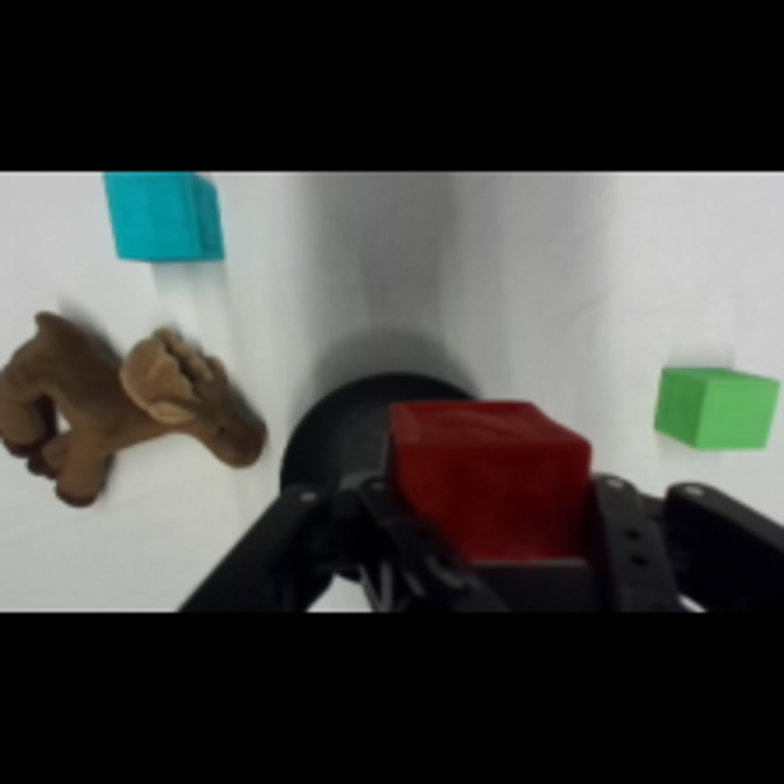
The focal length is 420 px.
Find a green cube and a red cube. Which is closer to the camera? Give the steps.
Green cube: pixel (705, 411), depth ≈ 32.4 cm
Red cube: pixel (505, 484), depth ≈ 11.5 cm
Compare the depths: 11.5 < 32.4
Answer: red cube
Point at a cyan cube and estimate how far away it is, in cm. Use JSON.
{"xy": [155, 215], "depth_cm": 28.2}
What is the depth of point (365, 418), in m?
0.359
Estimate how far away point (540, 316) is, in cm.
35.6
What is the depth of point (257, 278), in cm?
34.1
